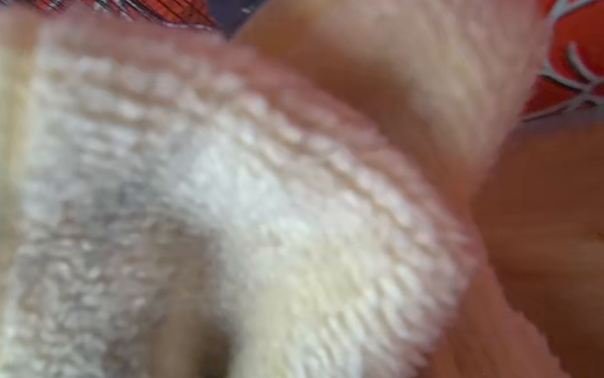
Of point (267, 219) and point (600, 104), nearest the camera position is point (267, 219).
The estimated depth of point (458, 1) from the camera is 6 centimetres.
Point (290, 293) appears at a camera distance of 6 centimetres.
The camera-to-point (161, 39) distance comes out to 5 centimetres.
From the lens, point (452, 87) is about 6 centimetres away.
